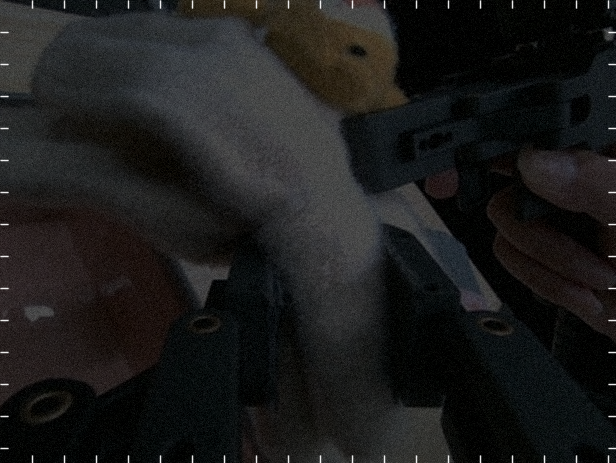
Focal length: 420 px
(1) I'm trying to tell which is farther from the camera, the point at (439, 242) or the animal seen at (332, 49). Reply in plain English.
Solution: Farther: the point at (439, 242)
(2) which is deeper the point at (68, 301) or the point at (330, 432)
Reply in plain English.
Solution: Probably the point at (68, 301).
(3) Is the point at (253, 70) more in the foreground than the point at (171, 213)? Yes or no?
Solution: No.
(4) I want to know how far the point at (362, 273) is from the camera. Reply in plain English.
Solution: 0.082m from the camera.
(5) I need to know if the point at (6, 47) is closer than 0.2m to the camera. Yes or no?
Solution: No.
